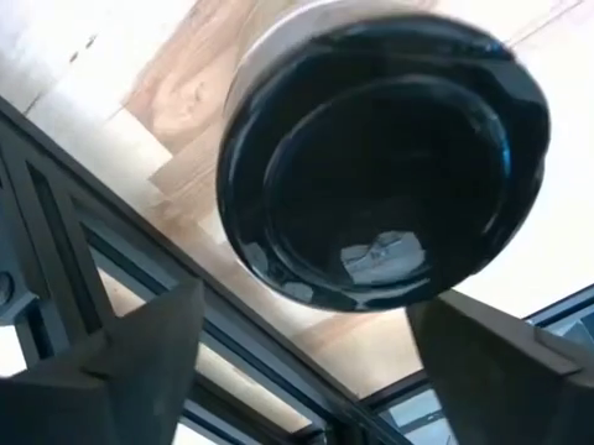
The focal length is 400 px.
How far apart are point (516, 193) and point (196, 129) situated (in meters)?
0.12

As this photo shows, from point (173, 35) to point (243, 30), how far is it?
24mm

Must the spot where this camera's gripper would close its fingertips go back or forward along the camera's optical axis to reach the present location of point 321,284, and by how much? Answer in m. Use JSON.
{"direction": "back", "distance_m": 0.040}

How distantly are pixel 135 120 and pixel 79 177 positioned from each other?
0.103ft

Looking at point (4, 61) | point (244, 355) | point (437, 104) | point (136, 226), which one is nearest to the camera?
point (437, 104)

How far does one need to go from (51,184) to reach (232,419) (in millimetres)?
171

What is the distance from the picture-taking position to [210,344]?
0.20 metres

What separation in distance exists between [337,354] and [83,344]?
0.608 feet

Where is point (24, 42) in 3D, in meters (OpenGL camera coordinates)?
(-0.093, 0.061, -0.130)

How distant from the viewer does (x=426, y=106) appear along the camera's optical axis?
55 mm

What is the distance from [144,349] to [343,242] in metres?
0.04

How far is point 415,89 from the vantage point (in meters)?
0.05

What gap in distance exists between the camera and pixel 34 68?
0.14 meters

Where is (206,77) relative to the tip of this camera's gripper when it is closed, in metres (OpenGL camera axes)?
(-0.037, 0.072, -0.032)

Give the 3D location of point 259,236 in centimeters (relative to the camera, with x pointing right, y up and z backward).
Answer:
(-0.6, -0.2, -6.3)

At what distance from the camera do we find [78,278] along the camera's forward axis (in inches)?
4.83

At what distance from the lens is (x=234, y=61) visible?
140mm

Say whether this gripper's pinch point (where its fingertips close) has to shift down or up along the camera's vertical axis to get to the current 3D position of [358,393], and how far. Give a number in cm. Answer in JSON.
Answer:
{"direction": "down", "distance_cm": 8.8}

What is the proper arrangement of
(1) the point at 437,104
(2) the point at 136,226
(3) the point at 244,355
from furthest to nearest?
(3) the point at 244,355, (2) the point at 136,226, (1) the point at 437,104

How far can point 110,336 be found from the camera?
0.224ft

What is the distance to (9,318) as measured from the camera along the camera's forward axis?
0.361 ft

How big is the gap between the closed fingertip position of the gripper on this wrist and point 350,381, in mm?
161

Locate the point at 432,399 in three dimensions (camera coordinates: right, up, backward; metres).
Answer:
(0.085, -0.112, -0.255)

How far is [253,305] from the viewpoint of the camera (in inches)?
8.12

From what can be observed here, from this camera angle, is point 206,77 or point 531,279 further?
point 531,279

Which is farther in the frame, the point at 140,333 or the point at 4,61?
the point at 4,61

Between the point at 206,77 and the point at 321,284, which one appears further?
the point at 206,77
